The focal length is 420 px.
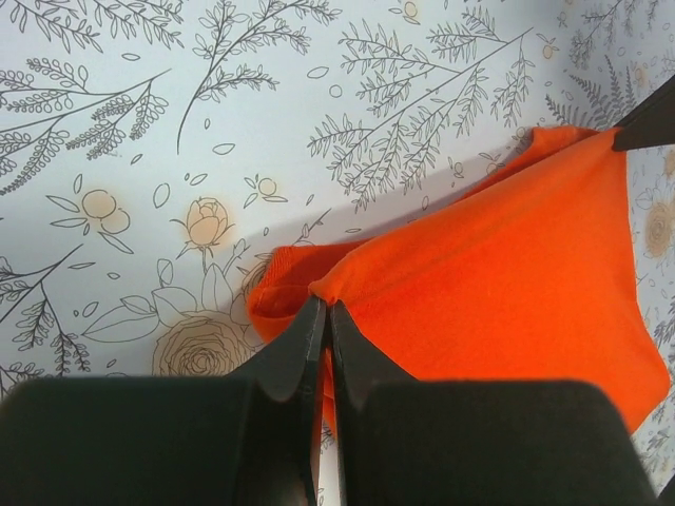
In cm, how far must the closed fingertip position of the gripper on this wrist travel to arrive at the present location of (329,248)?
4.5

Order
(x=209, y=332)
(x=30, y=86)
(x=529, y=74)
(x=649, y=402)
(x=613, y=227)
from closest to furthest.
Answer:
1. (x=30, y=86)
2. (x=209, y=332)
3. (x=529, y=74)
4. (x=613, y=227)
5. (x=649, y=402)

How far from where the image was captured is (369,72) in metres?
0.194

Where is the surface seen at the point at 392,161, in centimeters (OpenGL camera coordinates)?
(3.1, 4.7, -20.4)

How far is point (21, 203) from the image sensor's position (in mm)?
136

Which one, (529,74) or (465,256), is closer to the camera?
(465,256)

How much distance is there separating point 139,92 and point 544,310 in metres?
0.236

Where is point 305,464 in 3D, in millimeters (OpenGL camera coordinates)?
(-4, -31, -61)

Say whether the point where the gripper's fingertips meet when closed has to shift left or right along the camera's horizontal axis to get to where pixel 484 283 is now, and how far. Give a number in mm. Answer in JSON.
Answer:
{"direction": "right", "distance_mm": 84}

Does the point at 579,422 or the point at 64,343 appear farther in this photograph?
the point at 64,343

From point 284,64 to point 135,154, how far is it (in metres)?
0.072

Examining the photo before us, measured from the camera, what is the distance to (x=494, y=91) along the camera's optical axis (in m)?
0.234

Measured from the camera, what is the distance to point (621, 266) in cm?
28.0

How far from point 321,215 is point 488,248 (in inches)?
3.75

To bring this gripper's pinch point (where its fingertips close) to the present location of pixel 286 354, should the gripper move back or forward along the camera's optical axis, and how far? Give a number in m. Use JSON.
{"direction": "back", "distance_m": 0.058}

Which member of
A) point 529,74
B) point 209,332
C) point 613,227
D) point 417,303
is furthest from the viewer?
point 613,227

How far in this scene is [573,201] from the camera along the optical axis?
0.830ft

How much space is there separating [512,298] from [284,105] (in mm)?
159

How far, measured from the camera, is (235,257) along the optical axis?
0.562ft

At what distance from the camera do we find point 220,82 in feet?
0.534

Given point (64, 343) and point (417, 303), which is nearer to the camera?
point (64, 343)

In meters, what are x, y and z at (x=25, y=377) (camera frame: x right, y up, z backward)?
(-0.104, -0.042, -0.140)

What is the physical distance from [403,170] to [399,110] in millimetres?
29

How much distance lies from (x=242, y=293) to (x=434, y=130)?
12.9 cm

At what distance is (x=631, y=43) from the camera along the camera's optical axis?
0.294 meters

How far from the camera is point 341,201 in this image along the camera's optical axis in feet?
0.632

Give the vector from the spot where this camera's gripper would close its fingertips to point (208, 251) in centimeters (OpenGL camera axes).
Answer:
(-4.7, 2.0, -1.7)
